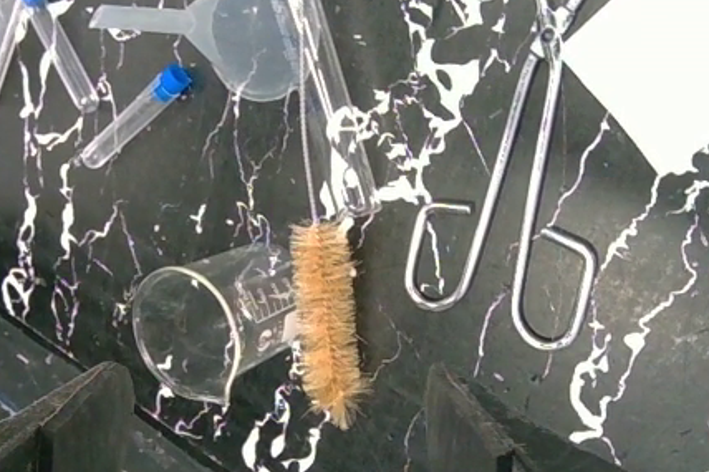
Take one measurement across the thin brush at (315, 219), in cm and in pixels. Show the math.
Physical size ≈ 15.3 cm
Opposite edges: (301, 86), (339, 427)
Apparent size = √((339 − 301)² + (427 − 86)²) = 343 px
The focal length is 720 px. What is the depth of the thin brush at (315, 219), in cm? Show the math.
Depth = focal length × physical size / apparent size = 720 × 15.3 / 343 = 32.1 cm
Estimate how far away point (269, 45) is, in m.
0.324
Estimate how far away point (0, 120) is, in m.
0.437
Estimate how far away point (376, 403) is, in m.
0.345
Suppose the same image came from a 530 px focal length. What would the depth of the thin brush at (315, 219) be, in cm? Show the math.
Depth = focal length × physical size / apparent size = 530 × 15.3 / 343 = 23.6 cm
